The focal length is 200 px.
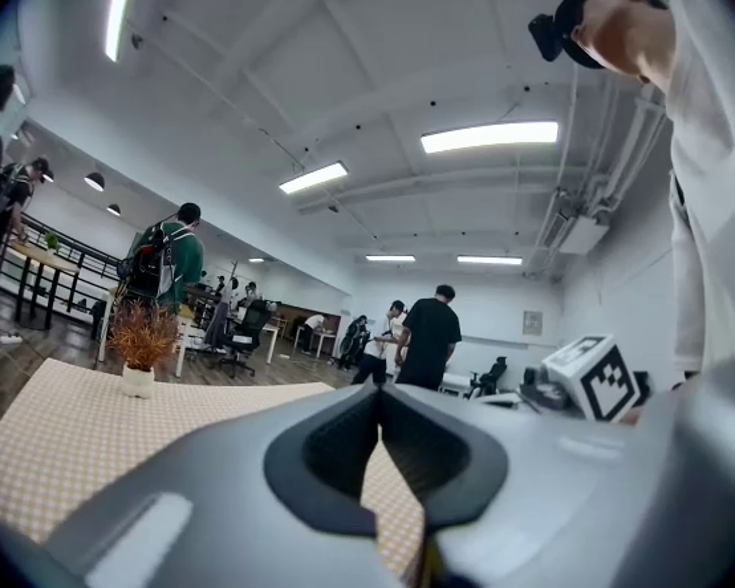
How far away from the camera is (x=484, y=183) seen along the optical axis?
2373mm

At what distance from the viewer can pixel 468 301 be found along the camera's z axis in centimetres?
447.9

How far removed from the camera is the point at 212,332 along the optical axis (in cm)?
264.0

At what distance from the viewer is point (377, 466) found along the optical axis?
43.9 cm

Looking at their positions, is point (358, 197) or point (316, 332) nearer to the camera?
point (358, 197)

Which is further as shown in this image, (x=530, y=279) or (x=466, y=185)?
(x=530, y=279)

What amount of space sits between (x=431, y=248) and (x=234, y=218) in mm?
4021

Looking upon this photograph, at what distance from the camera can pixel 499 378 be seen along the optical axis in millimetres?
3831

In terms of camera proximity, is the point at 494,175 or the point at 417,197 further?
the point at 417,197

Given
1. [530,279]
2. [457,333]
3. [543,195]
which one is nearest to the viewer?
[457,333]

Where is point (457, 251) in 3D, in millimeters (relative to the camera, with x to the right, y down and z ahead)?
(1941, -914, 4066)

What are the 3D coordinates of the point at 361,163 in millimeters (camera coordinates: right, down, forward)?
(-102, -2051, 2812)

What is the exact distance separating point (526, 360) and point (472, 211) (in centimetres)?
343.8

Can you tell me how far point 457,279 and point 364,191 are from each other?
305.2 cm

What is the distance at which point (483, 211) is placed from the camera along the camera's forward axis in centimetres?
300.9

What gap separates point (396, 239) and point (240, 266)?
4569mm

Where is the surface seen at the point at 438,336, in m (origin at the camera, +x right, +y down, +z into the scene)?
(0.634, 0.385, 1.727)

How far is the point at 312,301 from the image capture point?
5337 mm

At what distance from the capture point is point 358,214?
4003 mm

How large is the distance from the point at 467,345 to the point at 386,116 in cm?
465.1

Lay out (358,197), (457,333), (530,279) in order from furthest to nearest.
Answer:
(530,279) > (358,197) > (457,333)

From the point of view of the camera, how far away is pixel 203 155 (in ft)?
7.71

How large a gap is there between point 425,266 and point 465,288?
1137 mm
